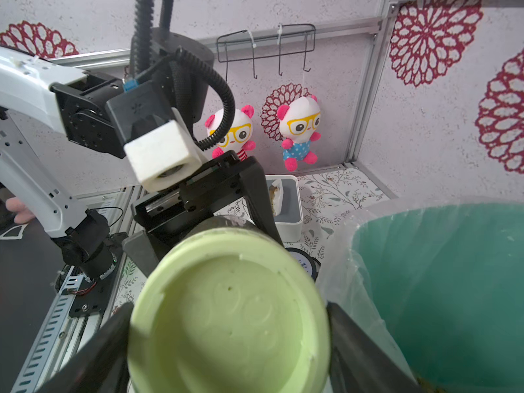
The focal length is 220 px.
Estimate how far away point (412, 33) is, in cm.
51.7
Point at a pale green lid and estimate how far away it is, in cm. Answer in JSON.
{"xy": [229, 324], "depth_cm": 8.3}
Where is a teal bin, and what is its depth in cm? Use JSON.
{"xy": [439, 272], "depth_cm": 24.3}
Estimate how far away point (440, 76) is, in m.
0.47
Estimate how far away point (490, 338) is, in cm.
23.9
